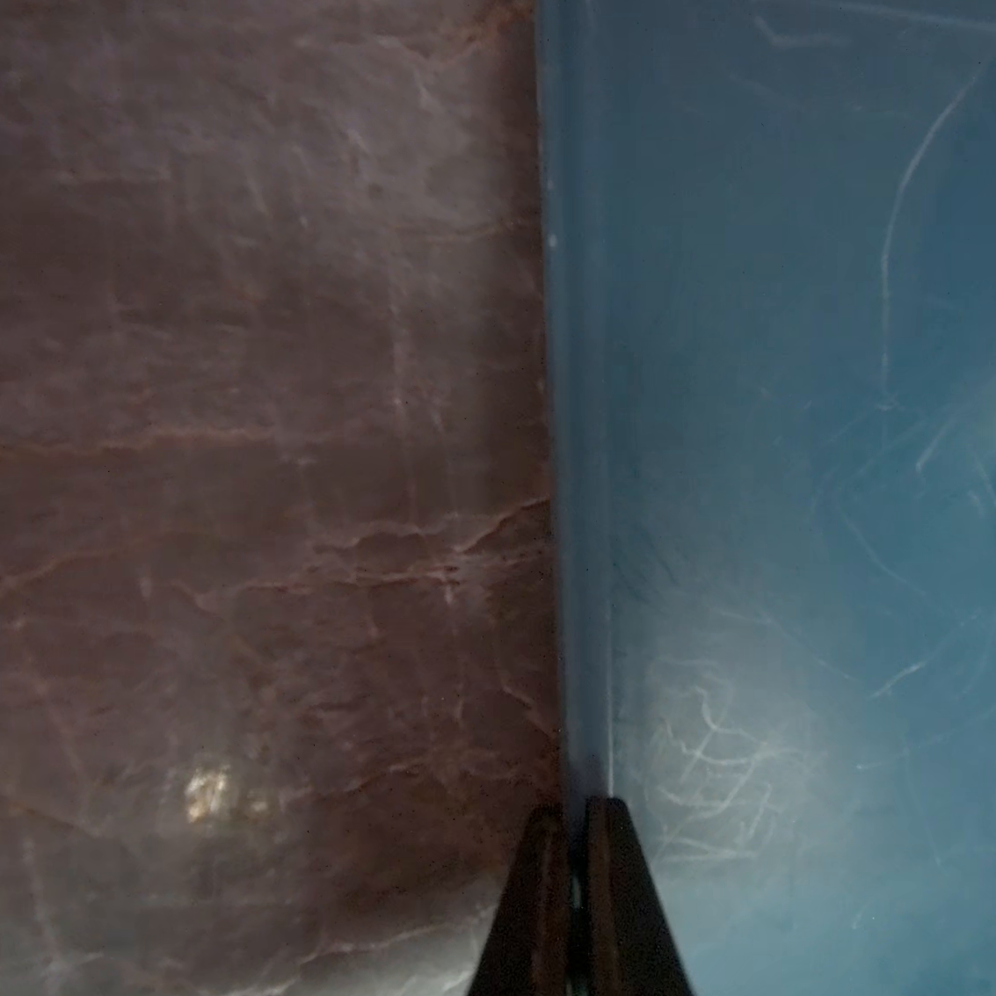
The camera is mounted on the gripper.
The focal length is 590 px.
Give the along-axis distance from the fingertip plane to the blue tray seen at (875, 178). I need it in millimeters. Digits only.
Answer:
41
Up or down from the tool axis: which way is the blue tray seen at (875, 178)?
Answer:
up
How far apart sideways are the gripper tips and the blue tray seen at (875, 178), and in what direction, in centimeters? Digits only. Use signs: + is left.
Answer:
-4.6
